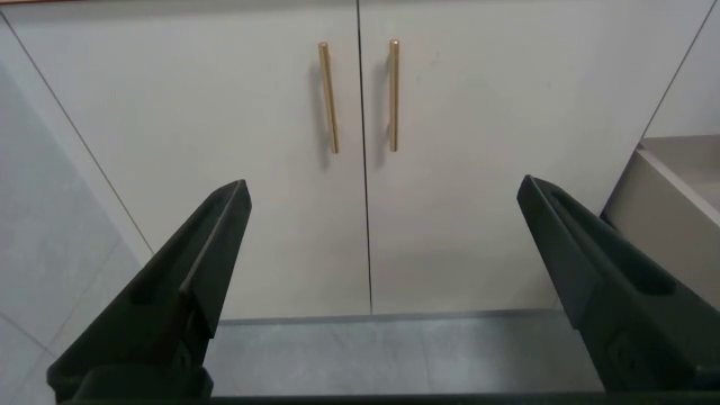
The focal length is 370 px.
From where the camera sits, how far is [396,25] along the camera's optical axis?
0.405 m

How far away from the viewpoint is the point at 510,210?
1.984 ft

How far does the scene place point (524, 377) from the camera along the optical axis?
797mm

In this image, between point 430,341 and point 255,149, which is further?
point 430,341

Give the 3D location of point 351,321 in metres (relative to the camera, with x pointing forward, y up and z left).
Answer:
(0.905, -0.273, 0.014)

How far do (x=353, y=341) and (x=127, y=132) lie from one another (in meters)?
0.641

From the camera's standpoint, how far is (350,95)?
18.21 inches

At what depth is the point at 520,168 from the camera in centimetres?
54.5

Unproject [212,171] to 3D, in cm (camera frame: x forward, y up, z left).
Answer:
(54.2, 5.7, 21.4)

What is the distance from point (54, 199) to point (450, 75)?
555mm

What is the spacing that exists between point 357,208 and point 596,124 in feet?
1.186

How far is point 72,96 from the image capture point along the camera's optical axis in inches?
18.16

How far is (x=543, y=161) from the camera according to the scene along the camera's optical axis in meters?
0.538

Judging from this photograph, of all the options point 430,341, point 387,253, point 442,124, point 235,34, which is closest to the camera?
point 235,34

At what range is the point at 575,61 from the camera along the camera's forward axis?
1.430ft

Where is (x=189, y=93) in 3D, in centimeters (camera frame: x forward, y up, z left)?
(45.9, 14.6, 21.0)

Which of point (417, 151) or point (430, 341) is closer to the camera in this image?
point (417, 151)

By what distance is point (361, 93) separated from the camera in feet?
1.526

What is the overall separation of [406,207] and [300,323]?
1.556 ft

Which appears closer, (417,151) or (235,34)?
(235,34)

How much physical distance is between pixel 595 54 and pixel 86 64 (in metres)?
0.606

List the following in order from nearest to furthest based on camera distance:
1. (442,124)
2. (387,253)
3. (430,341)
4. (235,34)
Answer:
(235,34)
(442,124)
(387,253)
(430,341)

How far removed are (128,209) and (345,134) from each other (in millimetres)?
378
